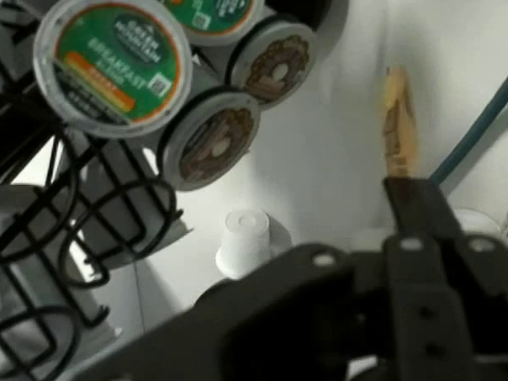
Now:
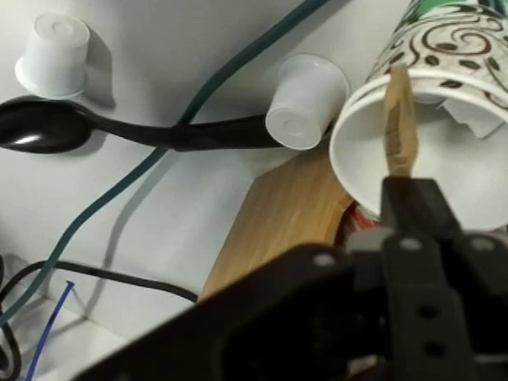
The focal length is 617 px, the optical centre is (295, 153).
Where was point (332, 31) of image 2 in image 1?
[472, 186]
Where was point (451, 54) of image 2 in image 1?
out of view
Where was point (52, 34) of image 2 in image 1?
[240, 227]
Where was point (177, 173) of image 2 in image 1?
hidden
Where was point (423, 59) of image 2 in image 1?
out of view
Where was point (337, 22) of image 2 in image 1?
[475, 177]
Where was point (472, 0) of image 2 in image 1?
out of view
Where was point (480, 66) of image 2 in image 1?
out of view
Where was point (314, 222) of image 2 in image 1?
hidden
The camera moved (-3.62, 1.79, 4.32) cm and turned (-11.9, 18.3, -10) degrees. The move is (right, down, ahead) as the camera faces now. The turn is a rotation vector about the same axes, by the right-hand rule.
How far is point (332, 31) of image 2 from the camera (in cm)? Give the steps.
Match in image 1: (472, 186)
Lens distortion: small
With the camera's turn undone = (472, 186) rotated by (11.9, -18.3, 10) degrees = (274, 70)
Disparity in x = 274 - 332 = -58 px
Pixels from centre = 274 - 295 = -21 px
Depth = (focal length * move right - pixels from centre * move ahead) / disparity = (617 * (-3.62) - (-21) * 4.32) / (-58) = (-2233.54 - (-90.72)) / (-58) = -2142.82 / (-58) = 36.9 cm
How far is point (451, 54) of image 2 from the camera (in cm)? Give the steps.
Match in image 1: out of view, so can't triangulate
Depth by eye: about 24.4 cm
